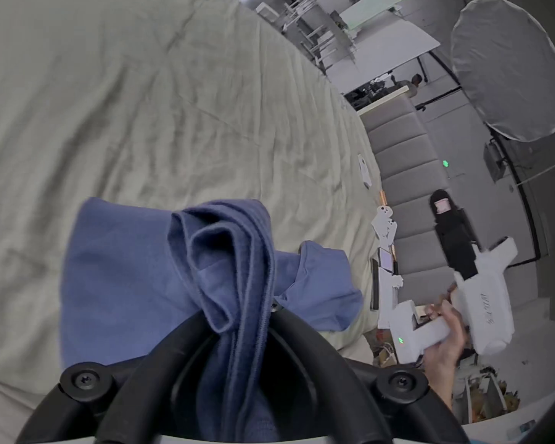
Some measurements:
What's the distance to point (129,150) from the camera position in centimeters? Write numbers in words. Eighteen centimetres.
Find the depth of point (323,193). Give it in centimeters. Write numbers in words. Fifty centimetres.
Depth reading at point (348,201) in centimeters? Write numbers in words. Sixty-two centimetres.
